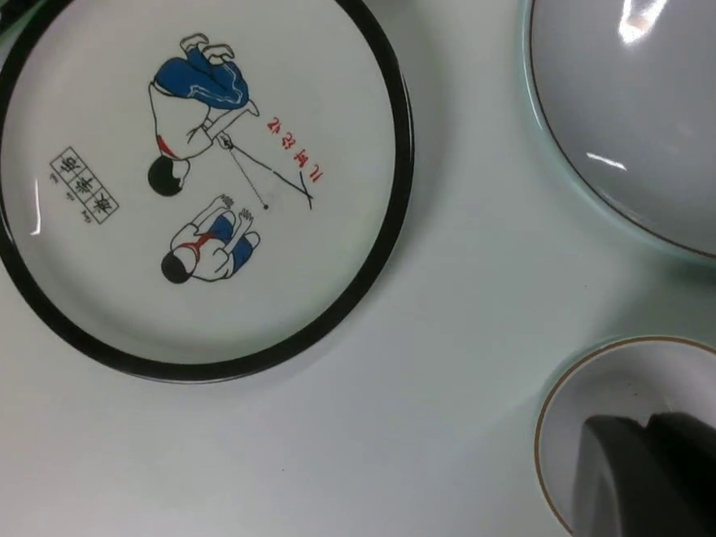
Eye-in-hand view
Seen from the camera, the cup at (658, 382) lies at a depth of 286 millimeters.
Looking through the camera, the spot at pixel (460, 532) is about 302 millimeters away.
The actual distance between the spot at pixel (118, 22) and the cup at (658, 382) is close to 271 millimeters.
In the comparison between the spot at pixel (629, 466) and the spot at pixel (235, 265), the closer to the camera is the spot at pixel (629, 466).
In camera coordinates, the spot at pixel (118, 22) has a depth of 324 millimeters.
